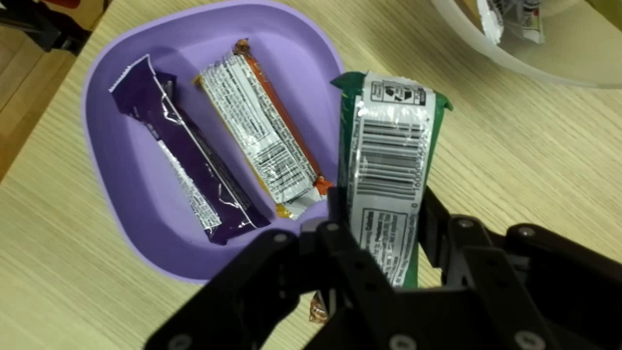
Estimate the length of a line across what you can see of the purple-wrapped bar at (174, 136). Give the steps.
Actual size: about 13.8 cm
Edges: (129, 66), (238, 234)
Size in pixels = sqrt((238 - 129)^2 + (234 - 66)^2) = 200 px
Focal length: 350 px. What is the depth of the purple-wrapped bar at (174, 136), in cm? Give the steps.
Depth = focal length * actual size / size in pixels = 350 * 13.8 / 200 = 24.1 cm
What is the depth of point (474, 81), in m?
0.252
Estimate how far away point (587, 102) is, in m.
0.250
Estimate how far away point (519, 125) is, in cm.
25.6
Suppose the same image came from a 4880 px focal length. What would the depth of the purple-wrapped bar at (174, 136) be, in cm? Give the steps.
Depth = focal length * actual size / size in pixels = 4880 * 13.8 / 200 = 336.7 cm
